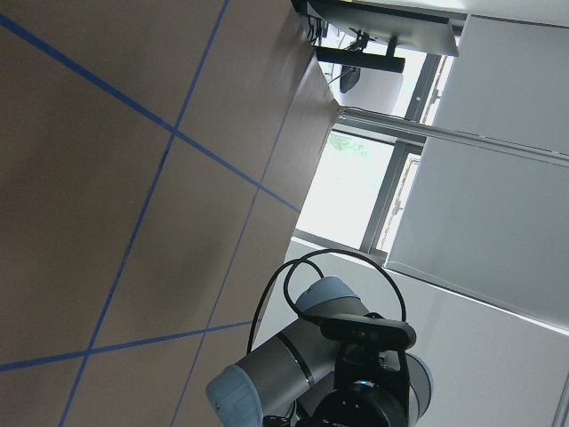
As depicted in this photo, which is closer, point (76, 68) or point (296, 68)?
point (76, 68)

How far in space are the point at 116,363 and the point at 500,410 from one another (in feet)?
7.175

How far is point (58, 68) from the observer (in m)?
0.488

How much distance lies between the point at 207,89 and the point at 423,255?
203.2cm

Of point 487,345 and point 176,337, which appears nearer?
point 176,337

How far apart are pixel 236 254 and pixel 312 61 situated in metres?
0.571

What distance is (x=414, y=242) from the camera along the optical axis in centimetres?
250.7

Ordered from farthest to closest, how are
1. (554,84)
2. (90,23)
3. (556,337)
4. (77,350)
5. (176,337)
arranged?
1. (554,84)
2. (556,337)
3. (176,337)
4. (77,350)
5. (90,23)

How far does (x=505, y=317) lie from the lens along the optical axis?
2249mm

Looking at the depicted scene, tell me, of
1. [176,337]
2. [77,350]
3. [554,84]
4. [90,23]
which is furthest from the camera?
[554,84]

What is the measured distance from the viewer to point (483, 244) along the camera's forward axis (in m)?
2.375

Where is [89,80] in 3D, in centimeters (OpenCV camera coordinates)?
(-25.2, -17.4, 53.1)

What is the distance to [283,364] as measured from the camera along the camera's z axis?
0.517 m

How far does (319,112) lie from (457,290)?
158.0cm

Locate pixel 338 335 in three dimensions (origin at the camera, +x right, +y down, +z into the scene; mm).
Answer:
(52, 116, 396)

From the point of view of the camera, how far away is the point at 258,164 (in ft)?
3.428

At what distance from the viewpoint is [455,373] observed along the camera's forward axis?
2.287 meters

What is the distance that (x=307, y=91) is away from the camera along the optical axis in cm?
117.9

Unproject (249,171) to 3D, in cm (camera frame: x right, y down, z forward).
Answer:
(-8.6, -10.8, 101.2)

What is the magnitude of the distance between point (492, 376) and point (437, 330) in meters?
0.354

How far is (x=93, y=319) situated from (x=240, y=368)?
0.303m

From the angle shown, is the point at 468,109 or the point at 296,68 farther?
the point at 468,109

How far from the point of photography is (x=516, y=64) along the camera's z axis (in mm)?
2478
